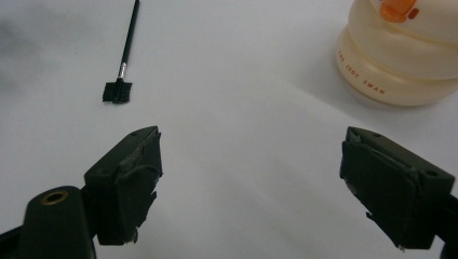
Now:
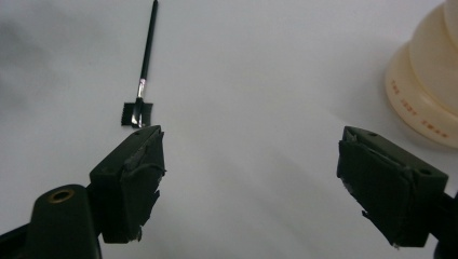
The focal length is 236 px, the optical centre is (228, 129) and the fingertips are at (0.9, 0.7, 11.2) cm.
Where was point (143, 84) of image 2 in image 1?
[124, 67]
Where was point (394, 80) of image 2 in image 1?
[341, 52]
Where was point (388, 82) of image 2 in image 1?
[337, 57]
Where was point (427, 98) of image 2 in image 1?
[369, 64]
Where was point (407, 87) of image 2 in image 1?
[351, 56]
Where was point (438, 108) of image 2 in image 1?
[379, 71]
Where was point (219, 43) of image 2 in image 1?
[193, 33]
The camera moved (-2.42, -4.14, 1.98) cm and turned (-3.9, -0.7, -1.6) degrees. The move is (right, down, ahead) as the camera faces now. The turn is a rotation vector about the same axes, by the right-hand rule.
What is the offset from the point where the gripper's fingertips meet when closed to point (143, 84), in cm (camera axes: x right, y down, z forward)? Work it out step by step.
Match in image 1: (124, 67)
Lens distortion: small
With the camera's turn undone = (124, 67) rotated by (3.9, 0.7, 1.6) degrees = (127, 47)
Shift in y = 47 - 84 = -37 px
Pixels from centre = 47 - 129 = -82 px
Depth = (focal length * move down - pixels from centre * move ahead) / shift = (236 * (-4.14) - (-82) * 1.98) / (-37) = (-977.04 - (-162.36)) / (-37) = -814.68 / (-37) = 22.0 cm
Right of the camera = (x - centre x) * depth / focal length = (143 - 228) * 22.0 / 236 = -7.9 cm
Down from the camera = (y - centre y) * depth / focal length = (84 - 129) * 22.0 / 236 = -4.2 cm
Offset = (right, down, depth) - fingertips = (-7.9, -4.2, 22.0) - (0.9, 0.7, 11.2) = (-8.8, -4.9, 10.8) cm
Between the fingers? no
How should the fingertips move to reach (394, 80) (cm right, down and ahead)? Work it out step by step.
Match in image 1: (341, 52)
Lens distortion: small
With the camera's turn undone = (341, 52) rotated by (3.9, 0.7, 1.6) degrees = (350, 37)
Shift in x = 350 - 394 = -44 px
Pixels from centre = 350 - 228 = 122 px
Depth = (focal length * move right - pixels from centre * move ahead) / shift = (236 * (-2.42) - 122 * 1.98) / (-44) = (-571.12 - 241.56) / (-44) = -812.68 / (-44) = 18.5 cm
Right of the camera ~ 13.2 cm
Down from the camera ~ -3.9 cm
Offset = (right, down, depth) - fingertips = (13.2, -3.9, 18.5) - (0.9, 0.7, 11.2) = (12.3, -4.6, 7.3) cm
Between the fingers? no
